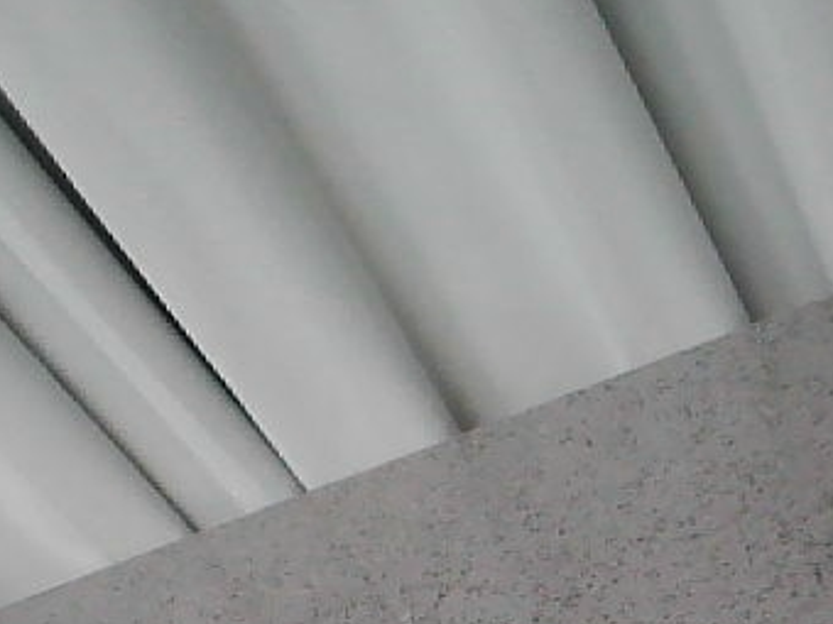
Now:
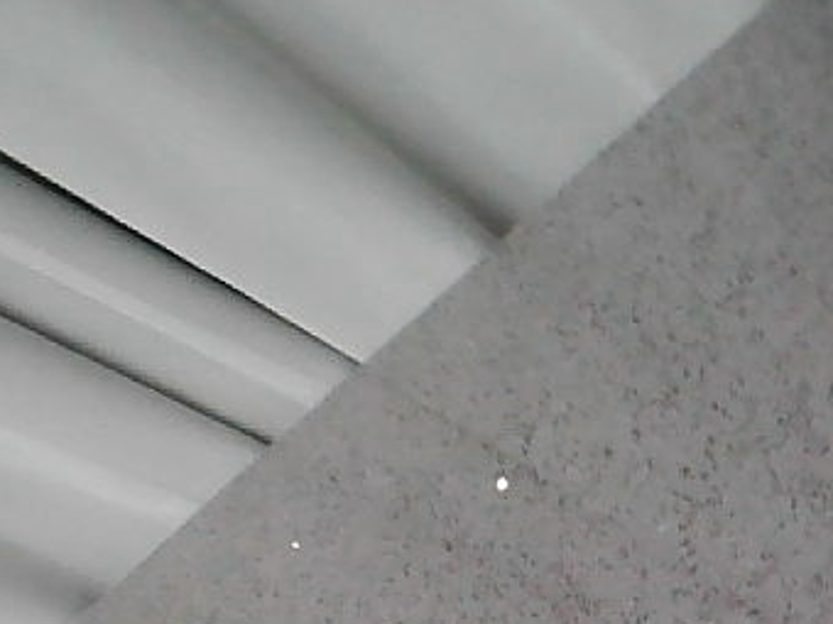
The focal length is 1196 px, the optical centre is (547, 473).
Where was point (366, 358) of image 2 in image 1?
[314, 487]
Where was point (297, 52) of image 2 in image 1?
[360, 231]
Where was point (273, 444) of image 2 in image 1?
[201, 532]
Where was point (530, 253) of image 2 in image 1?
[487, 451]
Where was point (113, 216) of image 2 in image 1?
[159, 299]
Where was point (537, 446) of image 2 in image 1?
[447, 605]
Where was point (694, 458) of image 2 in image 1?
out of view
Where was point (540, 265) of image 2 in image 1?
[492, 462]
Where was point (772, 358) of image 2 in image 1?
[661, 594]
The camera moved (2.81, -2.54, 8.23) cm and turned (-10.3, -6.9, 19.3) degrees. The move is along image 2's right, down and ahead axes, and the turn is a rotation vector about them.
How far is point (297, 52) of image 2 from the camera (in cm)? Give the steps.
In image 1: (360, 231)
Lens distortion: small
Corrected for the turn = (360, 231) rotated by (10.3, 6.9, -19.3) degrees = (389, 62)
Shift in x = 389 - 297 = 92 px
Pixels from centre = 389 - 547 = -158 px
Depth = (focal length * move right - pixels from centre * move ahead) / shift = (1196 * 2.81 - (-158) * 8.23) / 92 = (3360.76 - (-1300.34)) / 92 = 4661.1 / 92 = 50.7 cm
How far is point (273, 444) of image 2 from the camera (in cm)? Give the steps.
In image 1: (201, 532)
Lens distortion: small
Corrected for the turn = (201, 532) rotated by (10.3, 6.9, -19.3) degrees = (353, 406)
Shift in x = 353 - 273 = 80 px
Pixels from centre = 353 - 547 = -194 px
Depth = (focal length * move right - pixels from centre * move ahead) / shift = (1196 * 2.81 - (-194) * 8.23) / 80 = (3360.76 - (-1596.62)) / 80 = 4957.38 / 80 = 62.0 cm
